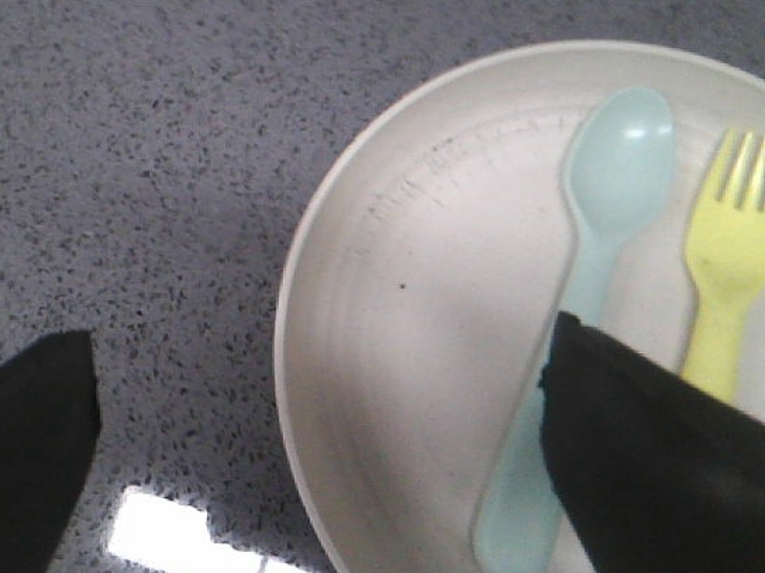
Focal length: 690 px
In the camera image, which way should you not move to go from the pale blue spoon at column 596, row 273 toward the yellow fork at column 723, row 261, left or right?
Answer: left
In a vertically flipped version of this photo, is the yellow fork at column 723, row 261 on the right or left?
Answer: right
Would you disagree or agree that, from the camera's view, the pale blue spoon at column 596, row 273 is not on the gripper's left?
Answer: agree
